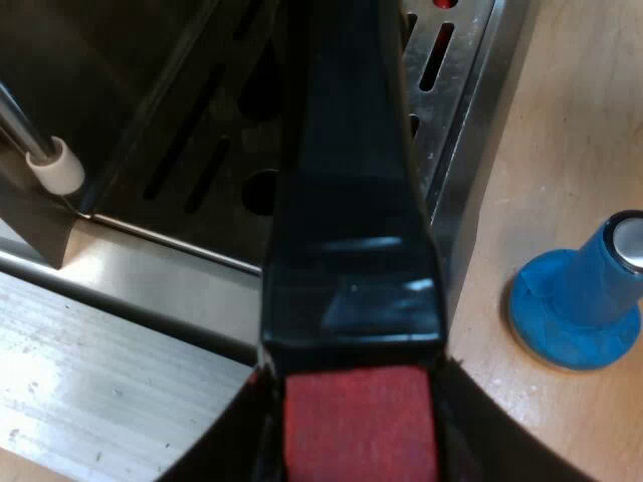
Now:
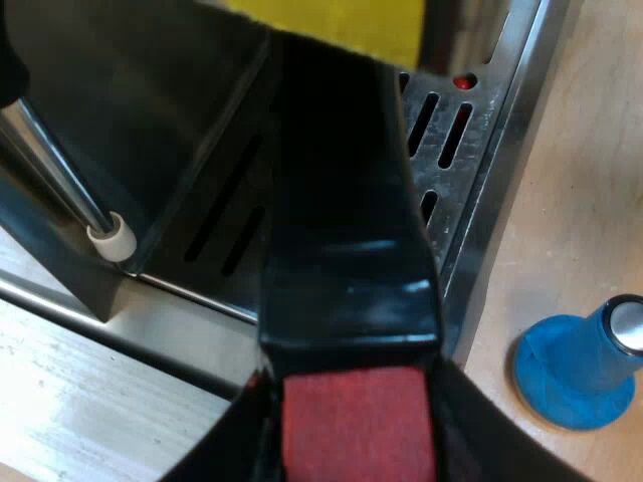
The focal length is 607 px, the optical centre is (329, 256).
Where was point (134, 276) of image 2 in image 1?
[88, 218]
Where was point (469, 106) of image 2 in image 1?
[451, 26]
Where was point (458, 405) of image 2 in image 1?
on the gripper
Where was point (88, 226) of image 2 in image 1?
[27, 152]
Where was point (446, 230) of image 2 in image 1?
[430, 156]
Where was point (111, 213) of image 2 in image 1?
[52, 137]
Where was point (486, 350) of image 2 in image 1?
[479, 292]
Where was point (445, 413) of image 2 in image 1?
on the gripper
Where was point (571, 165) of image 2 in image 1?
[562, 97]
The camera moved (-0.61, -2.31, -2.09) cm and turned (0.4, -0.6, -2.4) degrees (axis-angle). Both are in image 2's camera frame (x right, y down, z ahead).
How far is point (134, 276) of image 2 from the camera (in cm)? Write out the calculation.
Same point in image 1: (88, 218)
Lens distortion: small
Corrected for the turn = (88, 218) rotated by (-0.4, 0.6, 2.4) degrees = (97, 213)
Shift in y = 213 - 276 = -63 px
Pixels from centre = 213 - 256 = -43 px
Depth = (focal length × move down - pixels from centre × move ahead) / shift = (607 × (-2.31) - (-43) × (-2.09)) / (-63) = (-1402.17 - 89.87) / (-63) = -1492.04 / (-63) = 23.7 cm
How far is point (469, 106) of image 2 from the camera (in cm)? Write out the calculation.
Same point in image 1: (451, 26)
Lens distortion: small
Corrected for the turn = (451, 26) rotated by (-0.4, 0.6, 2.4) degrees = (467, 36)
Shift in y = 36 - 106 = -70 px
Pixels from centre = 36 - 256 = -220 px
Depth = (focal length × move down - pixels from centre × move ahead) / shift = (607 × (-2.31) - (-220) × (-2.09)) / (-70) = (-1402.17 - 459.8) / (-70) = -1861.97 / (-70) = 26.6 cm
